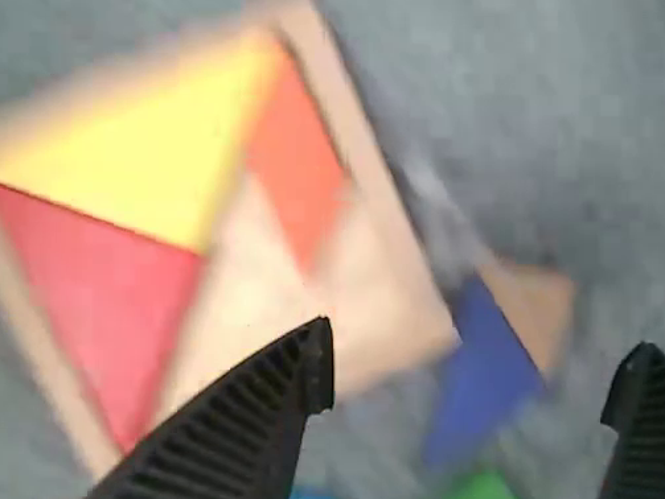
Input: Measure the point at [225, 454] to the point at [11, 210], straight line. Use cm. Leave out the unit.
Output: 13.5
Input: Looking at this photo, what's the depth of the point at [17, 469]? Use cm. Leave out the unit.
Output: 21.0
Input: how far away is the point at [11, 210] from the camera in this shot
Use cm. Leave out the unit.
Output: 18.9
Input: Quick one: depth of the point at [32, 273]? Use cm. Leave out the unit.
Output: 19.2
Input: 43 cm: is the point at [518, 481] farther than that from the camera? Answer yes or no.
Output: No.
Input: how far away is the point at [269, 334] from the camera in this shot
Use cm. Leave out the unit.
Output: 20.2
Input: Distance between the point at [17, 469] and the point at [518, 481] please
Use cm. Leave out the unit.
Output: 17.0
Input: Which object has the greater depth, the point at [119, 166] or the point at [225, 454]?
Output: point at [119, 166]
